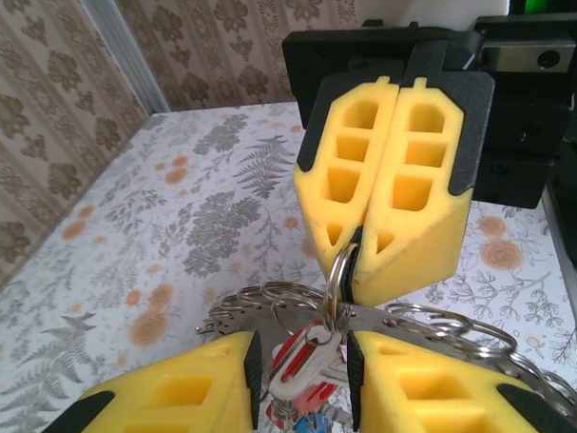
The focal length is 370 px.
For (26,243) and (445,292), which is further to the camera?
(26,243)

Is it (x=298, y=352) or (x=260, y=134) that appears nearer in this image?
(x=298, y=352)

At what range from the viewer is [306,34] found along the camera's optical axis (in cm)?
14.0

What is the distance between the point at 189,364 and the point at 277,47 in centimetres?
72.0

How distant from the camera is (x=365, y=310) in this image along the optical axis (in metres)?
0.098

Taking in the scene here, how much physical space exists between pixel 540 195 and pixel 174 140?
0.678m

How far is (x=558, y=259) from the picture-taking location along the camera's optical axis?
1.206 feet

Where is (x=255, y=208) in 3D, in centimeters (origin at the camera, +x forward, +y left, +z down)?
(52.9, 4.7, -1.1)

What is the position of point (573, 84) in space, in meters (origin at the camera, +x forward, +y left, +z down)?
(0.118, -0.094, -0.043)

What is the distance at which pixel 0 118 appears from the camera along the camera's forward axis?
1.870 feet

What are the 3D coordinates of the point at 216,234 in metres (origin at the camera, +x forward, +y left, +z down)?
(0.512, 0.099, 0.025)

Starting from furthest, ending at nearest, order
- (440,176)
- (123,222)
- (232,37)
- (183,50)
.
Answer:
(183,50)
(232,37)
(123,222)
(440,176)

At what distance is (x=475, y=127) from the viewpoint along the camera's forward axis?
0.324 ft

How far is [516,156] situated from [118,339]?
0.441m

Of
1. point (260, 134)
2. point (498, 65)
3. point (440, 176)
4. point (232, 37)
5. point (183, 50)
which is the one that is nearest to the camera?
point (440, 176)

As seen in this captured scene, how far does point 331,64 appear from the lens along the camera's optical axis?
0.138m

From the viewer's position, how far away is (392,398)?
6.1cm

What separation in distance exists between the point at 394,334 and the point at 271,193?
45.1cm

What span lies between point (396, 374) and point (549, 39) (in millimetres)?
115

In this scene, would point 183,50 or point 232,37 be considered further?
point 183,50

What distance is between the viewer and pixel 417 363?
0.071 meters

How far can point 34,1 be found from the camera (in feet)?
2.020

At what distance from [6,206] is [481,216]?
68.2 centimetres
